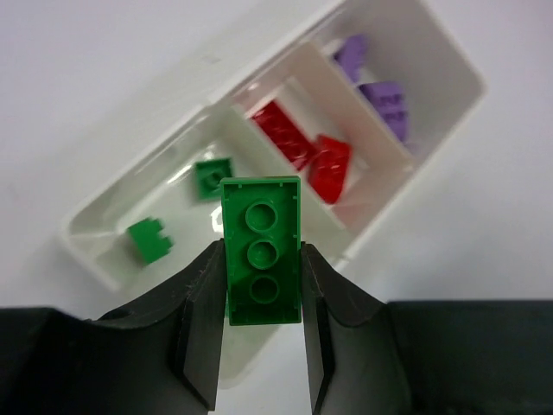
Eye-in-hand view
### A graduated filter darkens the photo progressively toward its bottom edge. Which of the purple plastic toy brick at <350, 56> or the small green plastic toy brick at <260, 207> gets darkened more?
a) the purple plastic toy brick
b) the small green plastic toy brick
b

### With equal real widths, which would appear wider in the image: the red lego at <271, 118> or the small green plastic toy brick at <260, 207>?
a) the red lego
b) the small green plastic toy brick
b

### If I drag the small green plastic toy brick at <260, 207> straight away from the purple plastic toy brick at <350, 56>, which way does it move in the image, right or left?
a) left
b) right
a

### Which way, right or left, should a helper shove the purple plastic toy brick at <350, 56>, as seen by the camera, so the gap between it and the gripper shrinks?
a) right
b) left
b

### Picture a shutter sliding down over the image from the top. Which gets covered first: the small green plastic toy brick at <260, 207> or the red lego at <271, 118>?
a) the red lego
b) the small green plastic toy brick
a

